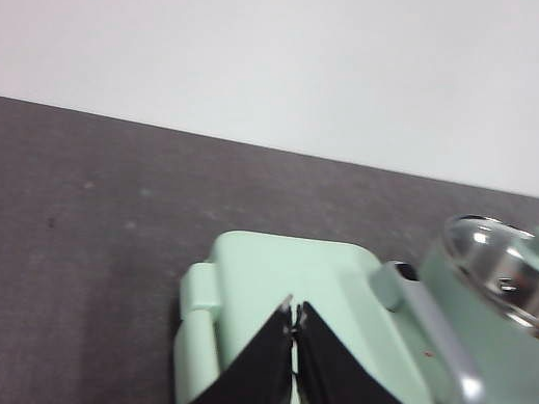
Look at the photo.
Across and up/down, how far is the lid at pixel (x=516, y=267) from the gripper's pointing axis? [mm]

184 millimetres to the right / 116 millimetres down

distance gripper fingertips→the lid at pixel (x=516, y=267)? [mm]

328 millimetres

